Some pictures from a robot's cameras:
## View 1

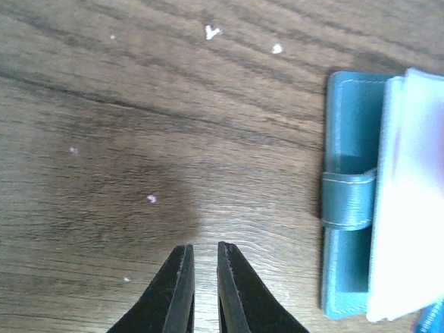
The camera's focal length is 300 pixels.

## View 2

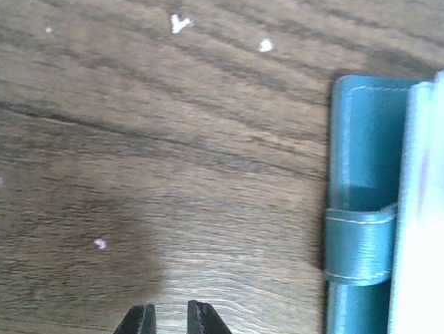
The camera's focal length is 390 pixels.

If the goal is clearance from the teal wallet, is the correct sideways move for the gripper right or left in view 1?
Left
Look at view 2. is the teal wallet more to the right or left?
Right
